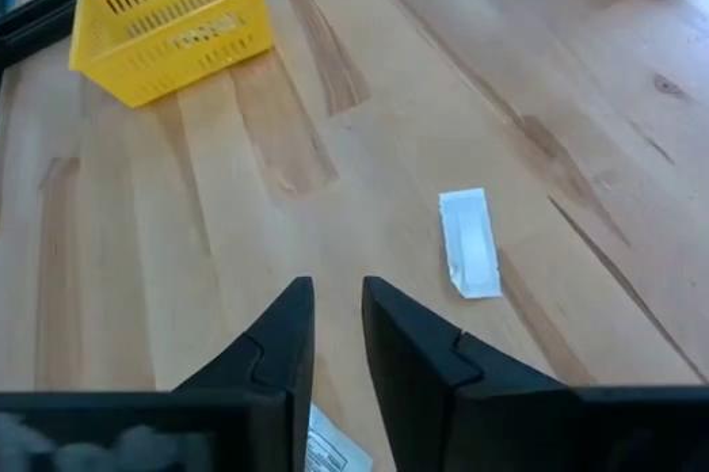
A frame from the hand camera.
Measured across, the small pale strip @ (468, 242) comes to 2.3 cm.
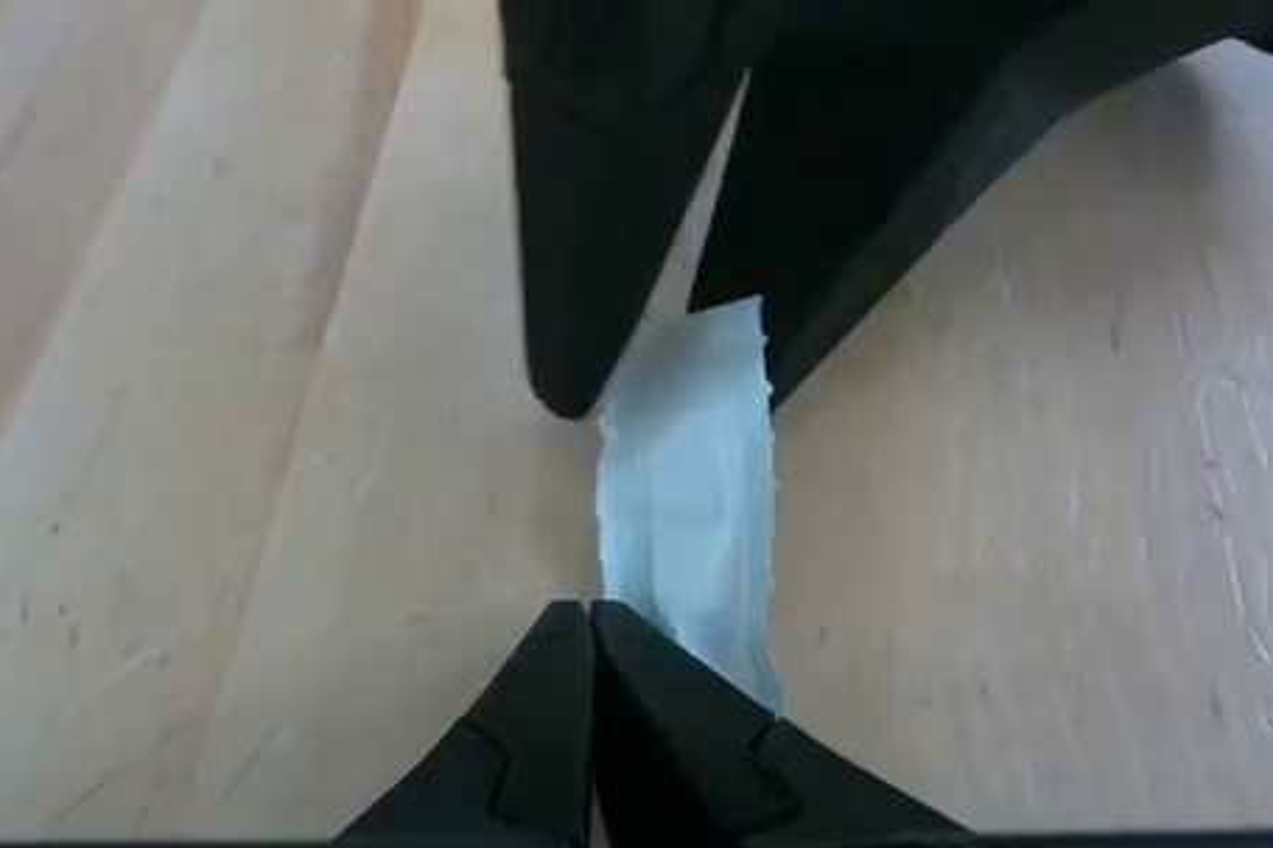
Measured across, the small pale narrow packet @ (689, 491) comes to 1.8 cm.
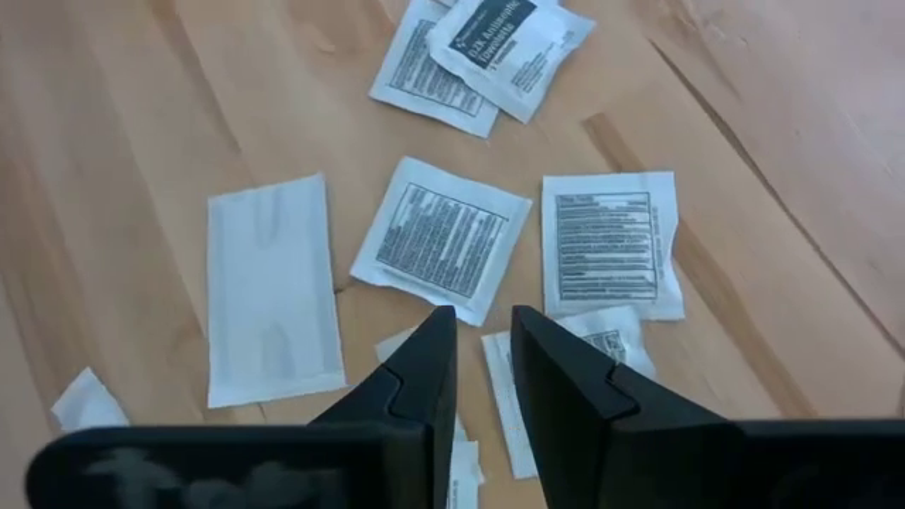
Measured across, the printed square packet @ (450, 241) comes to 5.6 cm.
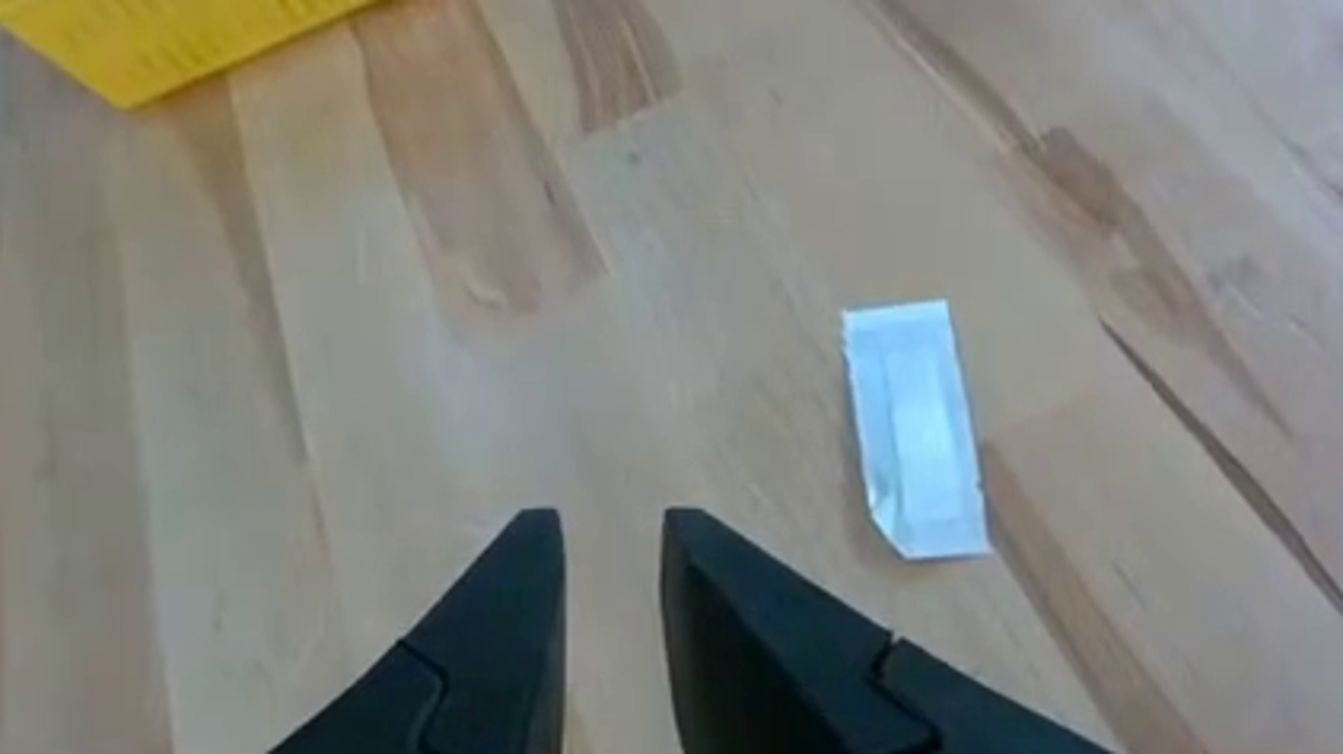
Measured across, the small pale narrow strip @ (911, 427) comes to 2.4 cm.
